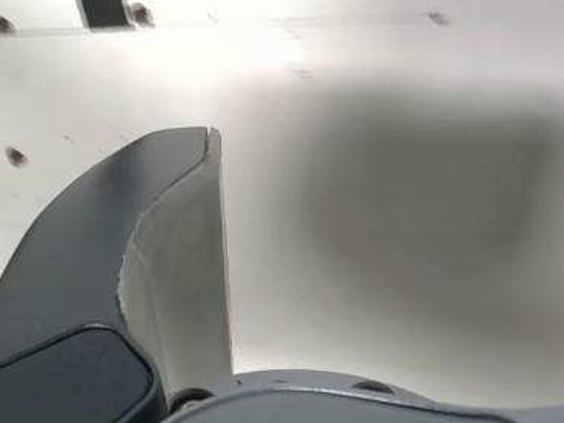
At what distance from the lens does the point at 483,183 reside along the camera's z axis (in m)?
0.251

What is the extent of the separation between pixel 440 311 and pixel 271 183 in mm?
102

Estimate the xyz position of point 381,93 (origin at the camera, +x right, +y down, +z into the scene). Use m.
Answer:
(0.038, -0.046, 0.234)

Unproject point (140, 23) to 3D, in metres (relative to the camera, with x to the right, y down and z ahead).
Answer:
(-0.056, -0.075, 0.232)

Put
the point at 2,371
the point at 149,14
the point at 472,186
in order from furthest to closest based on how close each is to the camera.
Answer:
1. the point at 472,186
2. the point at 149,14
3. the point at 2,371

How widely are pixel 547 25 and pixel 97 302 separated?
19.2cm

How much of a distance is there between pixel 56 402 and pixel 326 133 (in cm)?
19.6

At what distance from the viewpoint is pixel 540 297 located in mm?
280

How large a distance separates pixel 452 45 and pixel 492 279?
4.38 inches

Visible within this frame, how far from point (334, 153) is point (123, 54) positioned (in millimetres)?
96

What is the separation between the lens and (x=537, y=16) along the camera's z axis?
0.210 m

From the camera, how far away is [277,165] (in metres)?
0.261

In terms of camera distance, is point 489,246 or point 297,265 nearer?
point 489,246

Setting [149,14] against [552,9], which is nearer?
[552,9]

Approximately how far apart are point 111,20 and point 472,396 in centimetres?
25.6

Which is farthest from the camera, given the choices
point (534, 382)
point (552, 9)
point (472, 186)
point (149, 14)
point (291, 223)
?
point (534, 382)

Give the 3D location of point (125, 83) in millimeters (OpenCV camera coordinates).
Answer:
(-67, -54, 248)

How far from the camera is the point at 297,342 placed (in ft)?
1.060

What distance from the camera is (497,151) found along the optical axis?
0.242 meters

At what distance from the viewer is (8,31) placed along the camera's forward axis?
24.2 cm

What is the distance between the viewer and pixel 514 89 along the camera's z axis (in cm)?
22.6

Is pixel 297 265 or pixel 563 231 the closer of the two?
pixel 563 231

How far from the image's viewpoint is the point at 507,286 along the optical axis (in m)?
0.280
